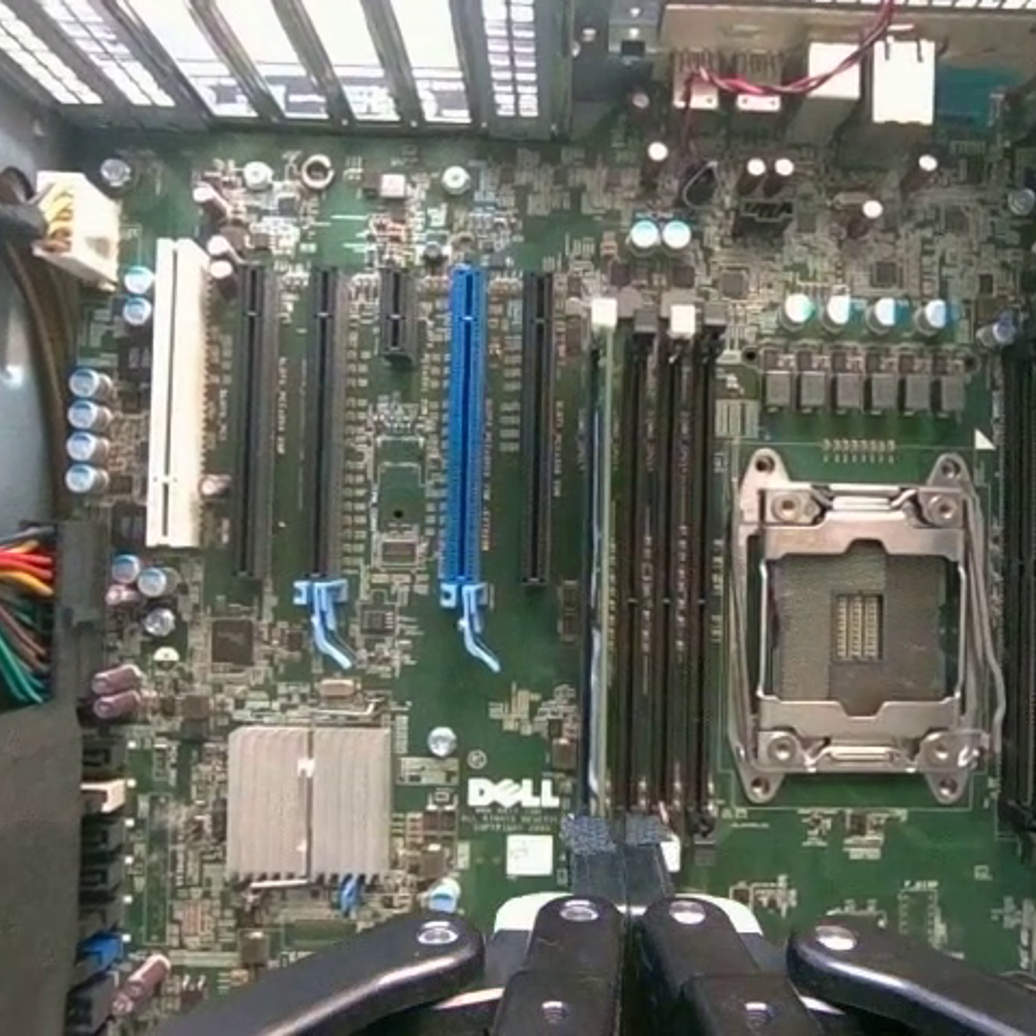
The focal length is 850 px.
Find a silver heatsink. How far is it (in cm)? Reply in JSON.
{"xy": [309, 799], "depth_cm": 23.9}
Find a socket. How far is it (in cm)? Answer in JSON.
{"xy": [855, 616], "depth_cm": 24.9}
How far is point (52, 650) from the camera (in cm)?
22.3
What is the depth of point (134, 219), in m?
0.25
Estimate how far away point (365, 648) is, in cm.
24.8
